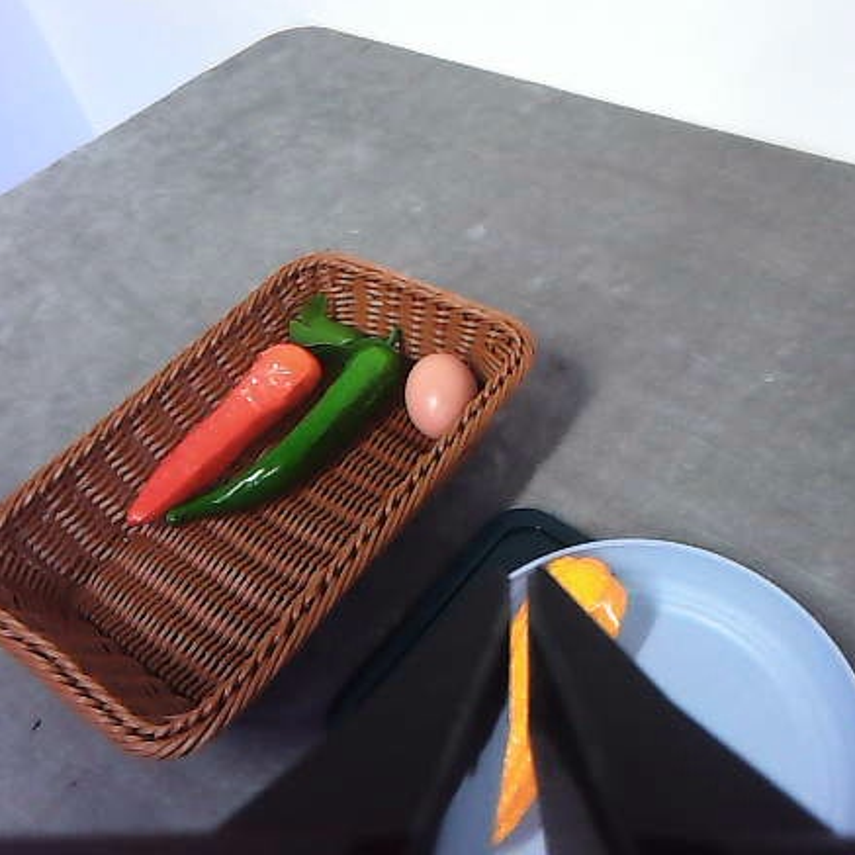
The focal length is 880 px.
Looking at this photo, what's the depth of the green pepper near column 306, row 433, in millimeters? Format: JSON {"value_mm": 508}
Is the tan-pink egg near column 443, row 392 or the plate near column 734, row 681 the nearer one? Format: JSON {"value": "plate"}
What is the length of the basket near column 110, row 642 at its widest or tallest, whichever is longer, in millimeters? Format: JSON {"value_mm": 295}
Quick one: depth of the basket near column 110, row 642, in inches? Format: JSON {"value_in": 18.1}
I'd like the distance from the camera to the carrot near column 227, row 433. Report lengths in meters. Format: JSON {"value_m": 0.517}
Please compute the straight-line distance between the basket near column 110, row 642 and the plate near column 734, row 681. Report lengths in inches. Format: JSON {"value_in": 12.4}
